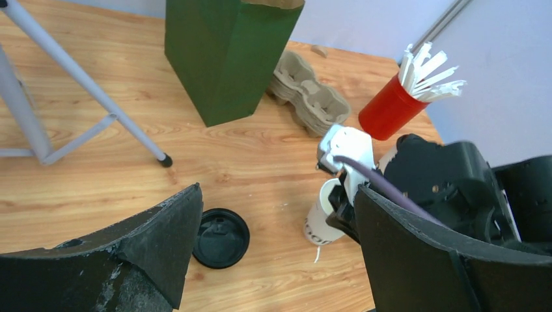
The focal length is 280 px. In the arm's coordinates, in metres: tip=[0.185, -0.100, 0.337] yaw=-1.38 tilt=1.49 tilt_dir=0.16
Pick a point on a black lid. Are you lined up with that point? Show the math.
Black lid: at (221, 245)
Spot straight below the gripper: (196, 289)
Gap right in the picture ~ 0.025 m
Gap up in the picture ~ 0.063 m
Picture right, in the arm's axes = (cos(yaw), sin(yaw)) = (cos(-1.38), sin(-1.38)) = (0.190, -0.982)
Picture up, in the arm's axes = (-sin(yaw), cos(yaw)) = (0.982, 0.190)
Move = gap right * picture right + gap up * picture up = 0.025 * (0.190, -0.982) + 0.063 * (0.982, 0.190) = (0.067, -0.013) m
New position = tip + move = (0.185, -0.100) + (0.067, -0.013) = (0.252, -0.113) m
Distance to move = sqrt(0.067**2 + (-0.013)**2) = 0.068 m
Lined up (within 0.02 m)? 0.068 >= 0.02, so no
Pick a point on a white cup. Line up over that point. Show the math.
White cup: at (321, 233)
Spot straight below the gripper: (196, 289)
Gap right in the picture ~ 0.183 m
Gap up in the picture ~ 0.091 m
Picture right, in the arm's axes = (cos(yaw), sin(yaw)) = (cos(-1.38), sin(-1.38)) = (0.190, -0.982)
Picture up, in the arm's axes = (-sin(yaw), cos(yaw)) = (0.982, 0.190)
Move = gap right * picture right + gap up * picture up = 0.183 * (0.190, -0.982) + 0.091 * (0.982, 0.190) = (0.124, -0.162) m
New position = tip + move = (0.185, -0.100) + (0.124, -0.162) = (0.309, -0.262) m
Distance to move = sqrt(0.124**2 + (-0.162)**2) = 0.204 m
Lined up to begin with (within 0.02 m)? 0.204 >= 0.02, so no
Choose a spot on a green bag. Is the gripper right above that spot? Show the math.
Green bag: at (226, 35)
Spot straight below the gripper: (196, 289)
Gap right in the picture ~ -0.037 m (measured parallel to the ground, though from here the point appears right of the landing spot)
Gap up in the picture ~ 0.290 m
Picture right, in the arm's axes = (cos(yaw), sin(yaw)) = (cos(-1.38), sin(-1.38)) = (0.190, -0.982)
Picture up, in the arm's axes = (-sin(yaw), cos(yaw)) = (0.982, 0.190)
Move = gap right * picture right + gap up * picture up = -0.037 * (0.190, -0.982) + 0.290 * (0.982, 0.190) = (0.278, 0.091) m
New position = tip + move = (0.185, -0.100) + (0.278, 0.091) = (0.463, -0.009) m
Distance to move = sqrt(0.278**2 + 0.091**2) = 0.293 m
Lined up (within 0.02 m)? 0.293 >= 0.02, so no
